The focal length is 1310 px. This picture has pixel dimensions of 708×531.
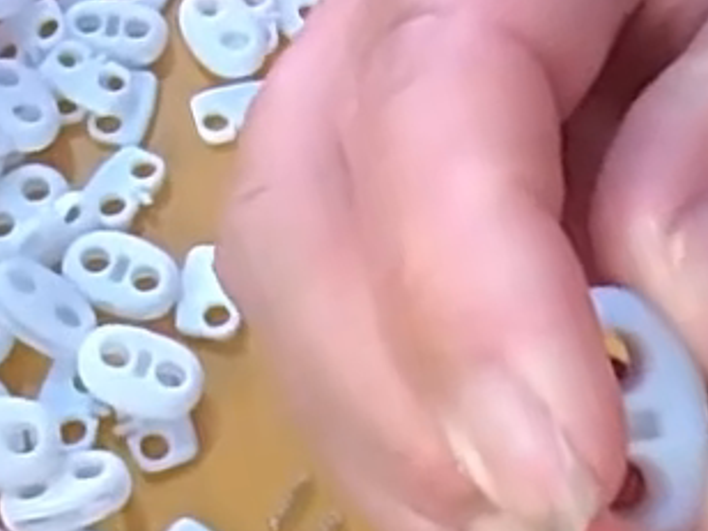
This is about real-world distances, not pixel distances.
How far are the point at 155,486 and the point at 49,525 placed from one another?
2.1 centimetres

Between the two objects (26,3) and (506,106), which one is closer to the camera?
(506,106)

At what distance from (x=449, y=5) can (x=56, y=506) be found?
12.7 cm

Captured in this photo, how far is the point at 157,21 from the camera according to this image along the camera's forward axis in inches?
10.48

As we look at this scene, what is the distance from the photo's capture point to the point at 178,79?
267 millimetres

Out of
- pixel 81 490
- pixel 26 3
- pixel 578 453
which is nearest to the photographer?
pixel 578 453

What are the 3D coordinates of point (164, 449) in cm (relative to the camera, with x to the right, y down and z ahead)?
(-3.3, 3.2, 22.9)

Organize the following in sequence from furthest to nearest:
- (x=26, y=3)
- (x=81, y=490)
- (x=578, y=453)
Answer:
1. (x=26, y=3)
2. (x=81, y=490)
3. (x=578, y=453)

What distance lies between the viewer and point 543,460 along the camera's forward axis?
0.342ft

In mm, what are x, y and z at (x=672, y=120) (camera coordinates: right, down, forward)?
(29, -14, 127)

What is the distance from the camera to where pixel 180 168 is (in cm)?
25.5

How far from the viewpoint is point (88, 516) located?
0.708 feet

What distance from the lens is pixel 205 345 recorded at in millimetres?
240

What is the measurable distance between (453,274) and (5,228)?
0.150 metres

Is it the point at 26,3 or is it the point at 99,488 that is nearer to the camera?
the point at 99,488

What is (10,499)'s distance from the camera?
21.4 centimetres

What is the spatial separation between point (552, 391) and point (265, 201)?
1.42 inches

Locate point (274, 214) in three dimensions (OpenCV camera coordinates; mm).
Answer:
(-8, -5, 126)

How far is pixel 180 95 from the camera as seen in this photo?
10.41 inches

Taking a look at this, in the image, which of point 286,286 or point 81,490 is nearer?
point 286,286

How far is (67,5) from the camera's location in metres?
0.266

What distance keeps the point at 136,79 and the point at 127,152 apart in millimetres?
17
